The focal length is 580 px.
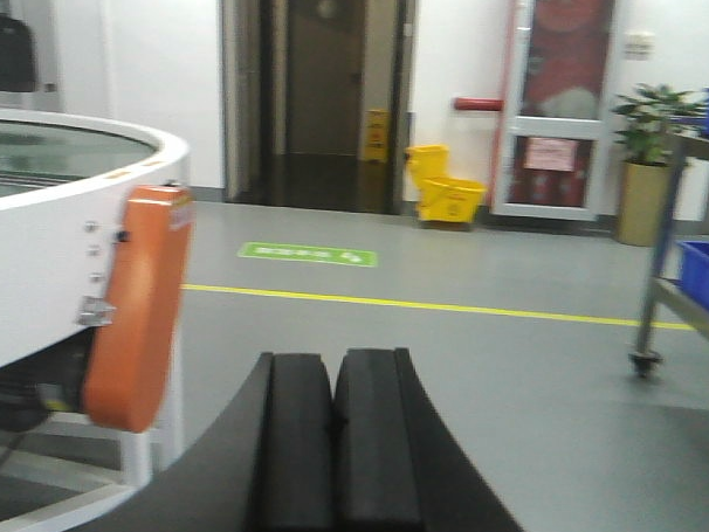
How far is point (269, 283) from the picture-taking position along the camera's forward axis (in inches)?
109.67

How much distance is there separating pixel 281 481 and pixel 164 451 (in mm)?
1443

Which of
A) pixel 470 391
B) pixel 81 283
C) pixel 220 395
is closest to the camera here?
pixel 81 283

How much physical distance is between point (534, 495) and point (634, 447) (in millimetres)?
430

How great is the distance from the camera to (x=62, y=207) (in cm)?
85.7

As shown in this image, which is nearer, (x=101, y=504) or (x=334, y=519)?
(x=334, y=519)

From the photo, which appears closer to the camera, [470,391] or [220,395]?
[220,395]

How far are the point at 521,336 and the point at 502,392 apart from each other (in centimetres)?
48.1

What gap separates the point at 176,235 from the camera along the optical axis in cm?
103.1

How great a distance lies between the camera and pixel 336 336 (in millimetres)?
2304

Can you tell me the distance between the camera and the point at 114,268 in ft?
3.23

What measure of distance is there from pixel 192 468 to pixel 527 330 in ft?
8.29

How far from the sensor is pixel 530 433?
179.6cm

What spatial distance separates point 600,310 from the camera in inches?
108.52

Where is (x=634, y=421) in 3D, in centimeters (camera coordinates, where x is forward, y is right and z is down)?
(189.7, 89.0, 49.4)

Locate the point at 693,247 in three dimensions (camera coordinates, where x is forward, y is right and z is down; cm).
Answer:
(187.8, 107.6, -6.1)

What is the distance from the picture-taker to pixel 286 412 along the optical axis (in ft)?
0.34

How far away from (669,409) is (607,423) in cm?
26.7

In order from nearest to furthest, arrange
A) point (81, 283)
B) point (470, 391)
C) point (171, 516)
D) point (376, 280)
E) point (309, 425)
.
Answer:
point (171, 516) < point (309, 425) < point (81, 283) < point (470, 391) < point (376, 280)

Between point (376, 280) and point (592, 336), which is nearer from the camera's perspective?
point (592, 336)

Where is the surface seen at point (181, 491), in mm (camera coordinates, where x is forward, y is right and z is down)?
(81, -24, 31)

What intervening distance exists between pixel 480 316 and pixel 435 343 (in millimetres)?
375

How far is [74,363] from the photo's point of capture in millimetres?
959
